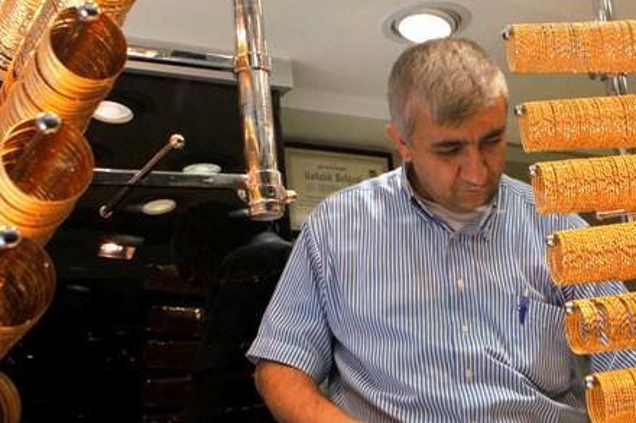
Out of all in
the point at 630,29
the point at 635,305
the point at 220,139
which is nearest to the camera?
the point at 635,305

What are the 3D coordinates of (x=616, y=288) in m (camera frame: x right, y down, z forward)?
(0.40, 0.10, 0.96)

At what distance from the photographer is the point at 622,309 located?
0.76 meters

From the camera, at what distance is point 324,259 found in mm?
1088

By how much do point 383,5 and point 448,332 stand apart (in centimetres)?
64

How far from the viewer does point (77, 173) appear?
55cm

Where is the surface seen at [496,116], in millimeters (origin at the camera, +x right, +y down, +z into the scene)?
(232, -124, 970)

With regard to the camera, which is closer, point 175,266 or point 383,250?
point 383,250

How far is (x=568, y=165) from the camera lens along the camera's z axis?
834 mm

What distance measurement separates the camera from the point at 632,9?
53.9 inches

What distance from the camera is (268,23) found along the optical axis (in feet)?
4.48

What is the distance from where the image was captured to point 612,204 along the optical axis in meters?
0.83

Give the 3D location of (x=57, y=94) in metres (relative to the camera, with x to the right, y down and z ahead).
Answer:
(-0.17, -0.08, 0.55)

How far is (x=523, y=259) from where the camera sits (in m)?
1.01

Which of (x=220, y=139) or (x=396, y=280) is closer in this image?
(x=396, y=280)

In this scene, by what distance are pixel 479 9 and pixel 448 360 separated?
696 millimetres

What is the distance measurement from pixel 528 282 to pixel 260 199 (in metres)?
0.38

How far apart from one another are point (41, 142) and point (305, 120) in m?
0.84

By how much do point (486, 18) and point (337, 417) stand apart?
0.82 metres

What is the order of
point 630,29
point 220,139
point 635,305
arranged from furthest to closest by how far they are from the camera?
point 220,139 > point 630,29 > point 635,305

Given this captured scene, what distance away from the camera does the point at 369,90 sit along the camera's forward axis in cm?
135

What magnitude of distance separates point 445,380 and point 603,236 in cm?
29
